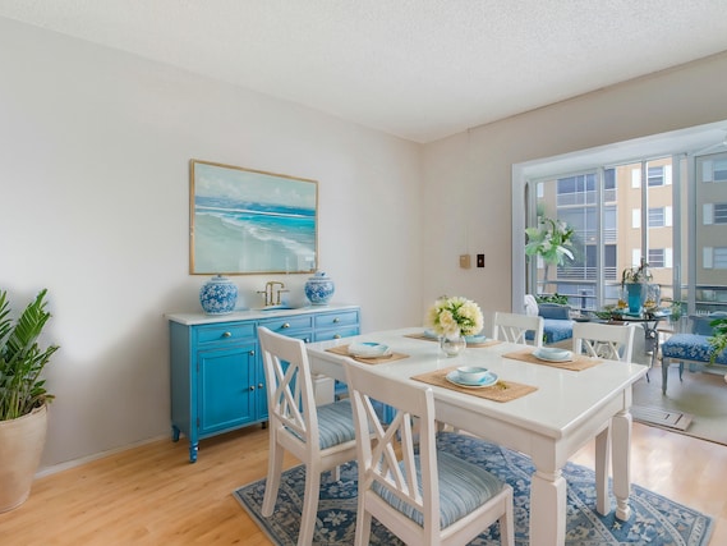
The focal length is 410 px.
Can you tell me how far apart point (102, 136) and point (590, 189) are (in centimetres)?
514

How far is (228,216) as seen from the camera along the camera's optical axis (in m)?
2.99

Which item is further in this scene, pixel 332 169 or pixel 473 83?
pixel 332 169

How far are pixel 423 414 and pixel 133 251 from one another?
2285mm

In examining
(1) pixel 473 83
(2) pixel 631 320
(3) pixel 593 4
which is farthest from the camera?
(2) pixel 631 320

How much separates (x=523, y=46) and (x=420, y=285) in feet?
8.45

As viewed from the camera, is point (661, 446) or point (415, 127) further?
point (415, 127)

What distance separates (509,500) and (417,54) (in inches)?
97.6

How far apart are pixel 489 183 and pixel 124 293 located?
3.18 metres

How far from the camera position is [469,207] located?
13.3 feet

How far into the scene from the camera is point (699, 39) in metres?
2.41

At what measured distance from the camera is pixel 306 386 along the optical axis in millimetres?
1655

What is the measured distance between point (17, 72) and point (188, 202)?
110 centimetres

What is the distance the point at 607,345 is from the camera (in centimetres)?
241

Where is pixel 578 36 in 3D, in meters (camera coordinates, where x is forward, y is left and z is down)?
(2.38, -1.26, -1.39)

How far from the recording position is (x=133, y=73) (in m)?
2.59

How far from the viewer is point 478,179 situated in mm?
3967

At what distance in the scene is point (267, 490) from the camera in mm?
1942

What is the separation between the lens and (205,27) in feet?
7.51

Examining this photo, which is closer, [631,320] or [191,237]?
[191,237]

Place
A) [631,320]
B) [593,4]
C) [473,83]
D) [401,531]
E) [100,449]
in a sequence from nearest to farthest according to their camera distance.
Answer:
[401,531], [593,4], [100,449], [473,83], [631,320]

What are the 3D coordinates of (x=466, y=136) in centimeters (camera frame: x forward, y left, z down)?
(404, -103, -136)

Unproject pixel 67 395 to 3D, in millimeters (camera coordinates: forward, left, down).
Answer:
(2396, 1754, 726)
